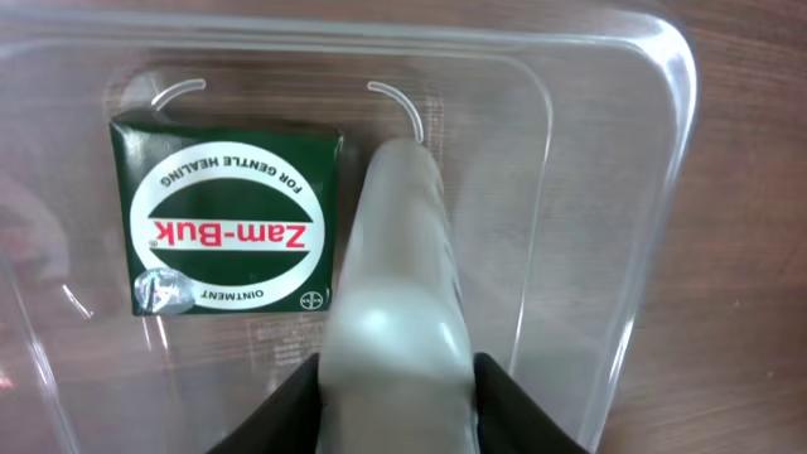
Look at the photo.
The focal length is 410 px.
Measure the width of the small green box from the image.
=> 61mm
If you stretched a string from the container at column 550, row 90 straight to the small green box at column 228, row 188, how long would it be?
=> 138mm
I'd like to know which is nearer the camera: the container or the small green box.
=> The small green box
